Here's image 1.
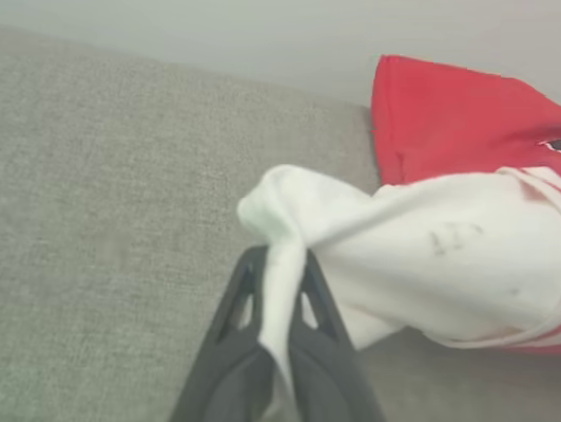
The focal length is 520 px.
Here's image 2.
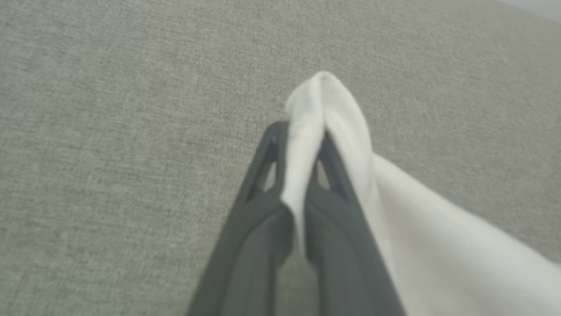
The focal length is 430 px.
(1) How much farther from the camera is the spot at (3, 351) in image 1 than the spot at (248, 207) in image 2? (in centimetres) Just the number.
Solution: 6.8
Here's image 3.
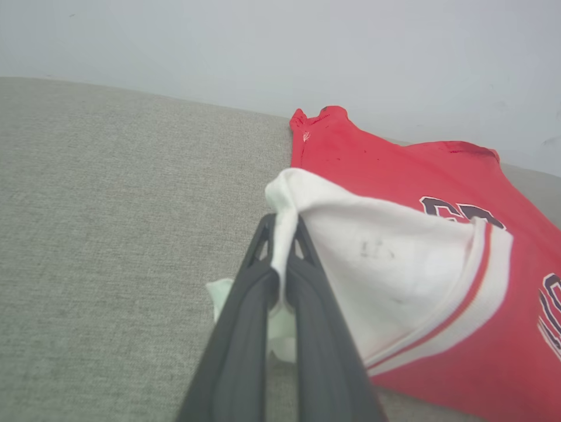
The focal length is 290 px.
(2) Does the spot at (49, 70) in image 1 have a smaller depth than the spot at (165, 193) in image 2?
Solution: No.
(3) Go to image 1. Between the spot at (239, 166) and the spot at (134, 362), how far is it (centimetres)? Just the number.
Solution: 11.2
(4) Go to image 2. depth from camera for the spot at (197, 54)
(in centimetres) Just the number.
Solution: 20.4
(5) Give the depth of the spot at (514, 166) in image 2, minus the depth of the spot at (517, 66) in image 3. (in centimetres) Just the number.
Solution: -32.6
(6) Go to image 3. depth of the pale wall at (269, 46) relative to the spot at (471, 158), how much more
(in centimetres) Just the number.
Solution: 10.1
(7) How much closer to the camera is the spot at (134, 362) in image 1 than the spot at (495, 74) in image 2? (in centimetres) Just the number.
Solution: 11.9
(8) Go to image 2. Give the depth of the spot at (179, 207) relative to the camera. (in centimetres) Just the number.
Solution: 15.6
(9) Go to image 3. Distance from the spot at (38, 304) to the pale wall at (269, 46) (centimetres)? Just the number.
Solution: 50.2
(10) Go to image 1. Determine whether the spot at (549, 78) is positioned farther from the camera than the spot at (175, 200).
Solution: Yes.
